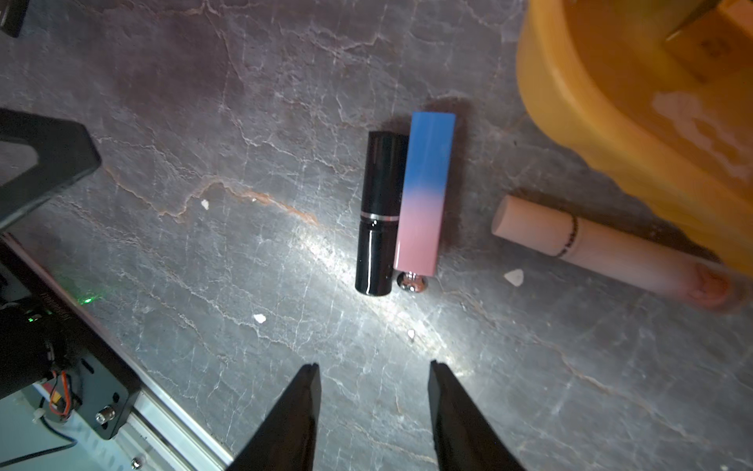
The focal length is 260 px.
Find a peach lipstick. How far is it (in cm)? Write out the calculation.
Position in the image: (590, 243)
Endpoints: (611, 277), (626, 233)
Size in pixels = √((626 - 611)² + (277 - 233)²) = 46 px
Actual size ≈ 1.8 cm
Depth = focal length × actual size / size in pixels = 260 × 1.8 / 46 = 10.2 cm
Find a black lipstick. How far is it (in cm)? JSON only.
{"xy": [376, 211], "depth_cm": 12.8}
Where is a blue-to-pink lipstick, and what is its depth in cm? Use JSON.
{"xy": [423, 192], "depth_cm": 12.1}
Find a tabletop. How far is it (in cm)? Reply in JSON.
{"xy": [203, 122], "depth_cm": 16.6}
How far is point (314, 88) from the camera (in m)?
0.145
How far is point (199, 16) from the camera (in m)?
0.156
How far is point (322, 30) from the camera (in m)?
0.139
